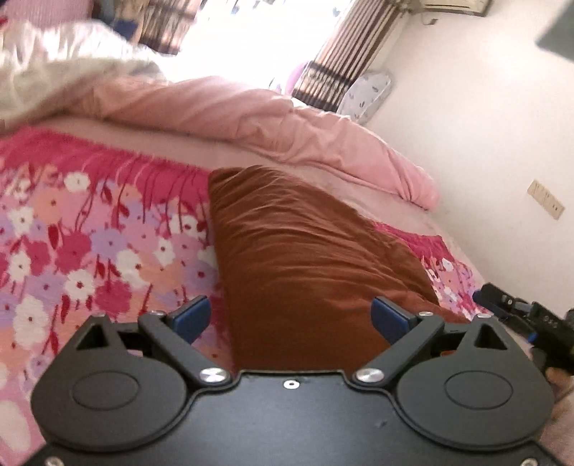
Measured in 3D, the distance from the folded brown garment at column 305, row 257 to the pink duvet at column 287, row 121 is 62 cm.
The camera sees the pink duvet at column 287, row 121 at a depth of 76 cm.
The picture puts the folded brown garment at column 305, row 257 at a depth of 25 cm.
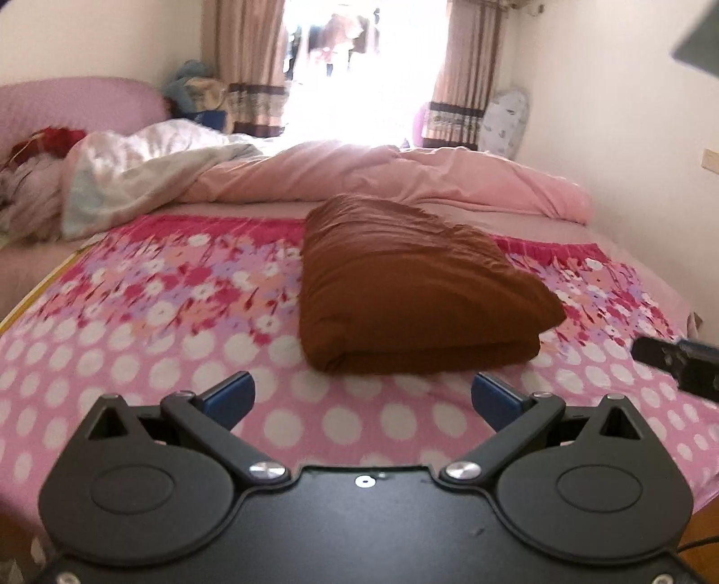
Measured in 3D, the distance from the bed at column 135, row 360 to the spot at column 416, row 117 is 272 cm.
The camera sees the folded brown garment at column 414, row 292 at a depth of 32 cm.
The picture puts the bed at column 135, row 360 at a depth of 30 cm.
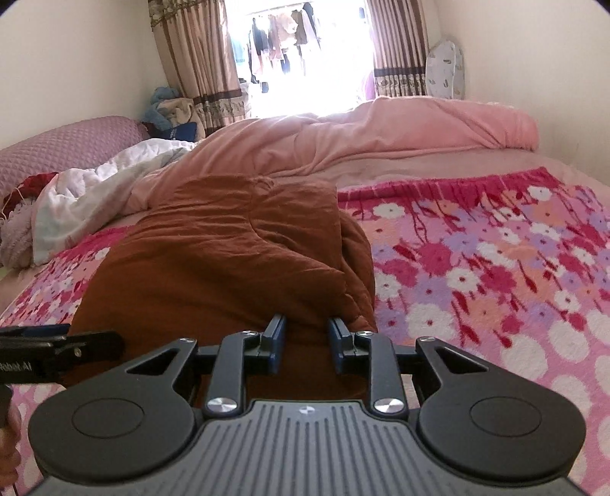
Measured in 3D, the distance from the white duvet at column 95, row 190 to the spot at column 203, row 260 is 87 cm.
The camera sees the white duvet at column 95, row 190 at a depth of 72 cm.
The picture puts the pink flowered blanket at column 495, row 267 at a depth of 26 cm.
